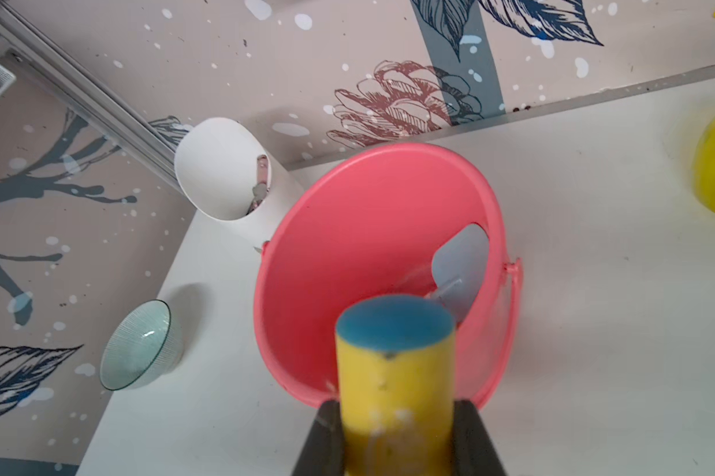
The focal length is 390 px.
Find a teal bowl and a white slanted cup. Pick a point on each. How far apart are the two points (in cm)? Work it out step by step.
Teal bowl: pixel (145, 342), depth ≈ 56.4 cm
White slanted cup: pixel (218, 152), depth ≈ 54.4 cm
Offset across the image ≈ 28.1 cm
Depth offset = 56.4 - 54.4 = 2.0 cm
Total distance = √(offset across the image² + depth offset²) = √(28.1² + 2.0²) = 28.2 cm
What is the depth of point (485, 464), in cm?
7.1
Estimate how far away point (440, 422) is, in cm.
7.7
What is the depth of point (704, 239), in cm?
38.5
